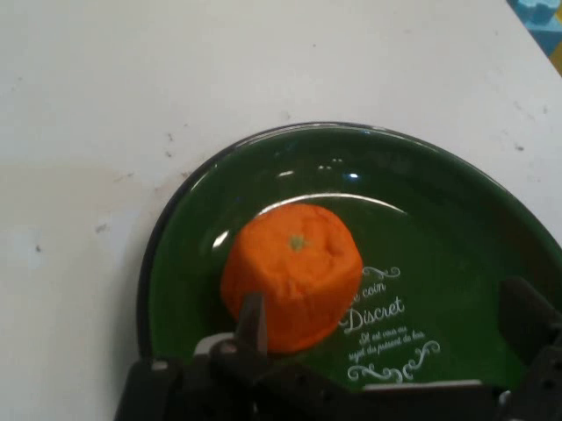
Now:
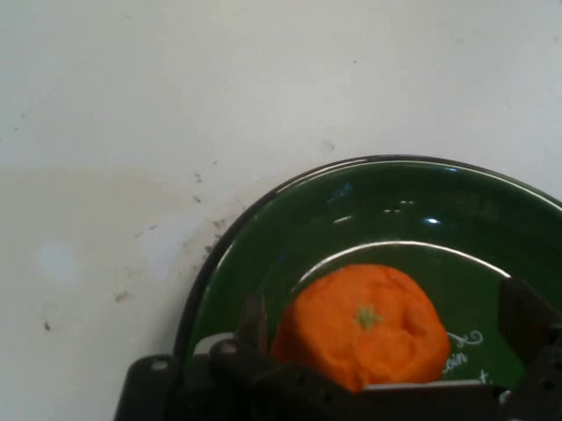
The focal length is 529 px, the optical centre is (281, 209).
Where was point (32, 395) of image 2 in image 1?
[26, 301]
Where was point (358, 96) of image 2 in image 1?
[314, 73]
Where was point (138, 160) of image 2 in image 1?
[117, 119]
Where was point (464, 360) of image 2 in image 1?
[383, 289]
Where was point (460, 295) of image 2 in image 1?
[385, 238]
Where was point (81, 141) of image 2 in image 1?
[67, 101]
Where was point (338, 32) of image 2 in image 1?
[300, 16]
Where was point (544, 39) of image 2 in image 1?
[485, 30]
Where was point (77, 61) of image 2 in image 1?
[65, 33]
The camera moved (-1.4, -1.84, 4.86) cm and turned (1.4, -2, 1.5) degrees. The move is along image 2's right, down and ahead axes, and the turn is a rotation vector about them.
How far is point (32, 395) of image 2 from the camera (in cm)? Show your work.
Same point in image 1: (26, 301)
Lens distortion: small
Corrected for the turn = (26, 301) rotated by (-1.4, 2, -1.5) degrees = (50, 319)
Disparity in y = 319 - 395 = -76 px
Pixels from centre = 319 - 209 = 110 px
Depth = (focal length * move down - pixels from centre * move ahead) / disparity = (529 * (-1.84) - 110 * 4.86) / (-76) = (-973.36 - 534.6) / (-76) = -1507.96 / (-76) = 19.8 cm
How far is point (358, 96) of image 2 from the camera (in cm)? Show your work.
Same point in image 1: (314, 73)
Lens distortion: small
Corrected for the turn = (314, 73) rotated by (-1.4, 2, -1.5) degrees = (329, 85)
Disparity in x = 329 - 358 = -29 px
Pixels from centre = 329 - 281 = 48 px
Depth = (focal length * move right - pixels from centre * move ahead) / disparity = (529 * (-1.4) - 48 * 4.86) / (-29) = (-740.6 - 233.28) / (-29) = -973.88 / (-29) = 33.6 cm
